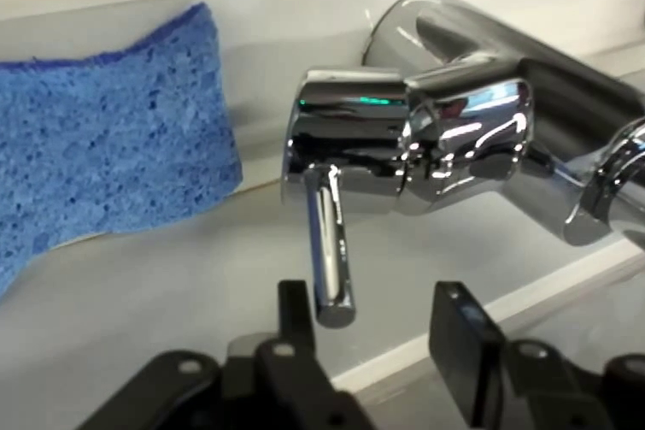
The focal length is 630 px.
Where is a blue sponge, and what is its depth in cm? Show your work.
Position in the image: (36, 154)
Endpoints: (28, 62), (105, 232)
Span in the image = sqrt((105 - 28)**2 + (232 - 62)**2) = 187 px
Real span ~ 6.2 cm
Depth = focal length * real span / span in the image = 630 * 6.2 / 187 = 20.9 cm
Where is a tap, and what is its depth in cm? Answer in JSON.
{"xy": [469, 114], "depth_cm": 20.0}
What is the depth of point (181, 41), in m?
0.197
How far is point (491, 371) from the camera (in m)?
0.133
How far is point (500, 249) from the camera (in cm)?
25.3
